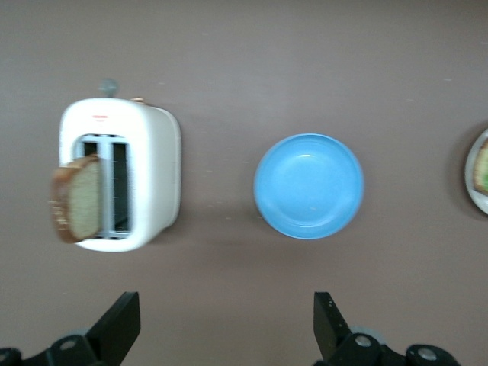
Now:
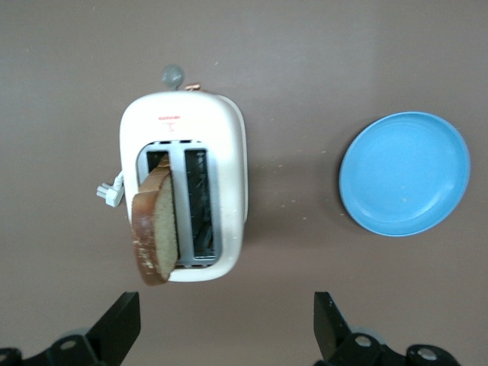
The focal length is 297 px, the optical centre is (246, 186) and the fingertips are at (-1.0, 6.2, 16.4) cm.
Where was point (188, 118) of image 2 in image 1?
[115, 118]
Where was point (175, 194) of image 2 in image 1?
[102, 177]
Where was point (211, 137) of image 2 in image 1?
[131, 134]
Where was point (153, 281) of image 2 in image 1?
[66, 238]
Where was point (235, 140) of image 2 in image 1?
[153, 138]
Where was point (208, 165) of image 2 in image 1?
[128, 155]
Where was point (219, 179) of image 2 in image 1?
[136, 168]
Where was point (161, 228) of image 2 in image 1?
[79, 197]
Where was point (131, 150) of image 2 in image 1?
[68, 139]
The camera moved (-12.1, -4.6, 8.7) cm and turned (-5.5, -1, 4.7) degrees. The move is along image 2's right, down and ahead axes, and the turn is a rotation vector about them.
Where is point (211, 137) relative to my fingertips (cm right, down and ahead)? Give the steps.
Match in image 1: (131, 134)
Lens distortion: small
Corrected for the turn = (131, 134) rotated by (5.5, 1, -4.7) degrees = (130, 114)
Shift in x = 130 - 211 = -81 px
Pixels from centre = 130 - 246 = -116 px
Depth = (focal length * move right - pixels from centre * move ahead) / shift = (297 * (-12.1) - (-116) * 8.7) / (-81) = (-3593.7 - (-1009.2)) / (-81) = -2584.5 / (-81) = 31.9 cm
Right of the camera = (x - centre x) * depth / focal length = (211 - 246) * 31.9 / 297 = -3.8 cm
Down from the camera = (y - centre y) * depth / focal length = (137 - 186) * 31.9 / 297 = -5.3 cm
From the fingertips = (right, down, depth) - fingertips = (-3.8, -5.3, 31.9) - (-1.0, 6.2, 16.4) = (-2.8, -11.5, 15.5) cm
Between the fingers? no
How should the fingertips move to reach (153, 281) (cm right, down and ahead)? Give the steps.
Match in image 1: (66, 238)
Lens distortion: small
Corrected for the turn = (66, 238) rotated by (5.5, 1, -4.7) degrees = (79, 223)
Shift in x = 79 - 153 = -74 px
Pixels from centre = 79 - 246 = -167 px
Depth = (focal length * move right - pixels from centre * move ahead) / shift = (297 * (-12.1) - (-167) * 8.7) / (-74) = (-3593.7 - (-1452.9)) / (-74) = -2140.8 / (-74) = 28.9 cm
Right of the camera ≈ -9.1 cm
Down from the camera ≈ 9.4 cm
From the fingertips = (right, down, depth) - fingertips = (-9.1, 9.4, 28.9) - (-1.0, 6.2, 16.4) = (-8.1, 3.2, 12.5) cm
Between the fingers? no
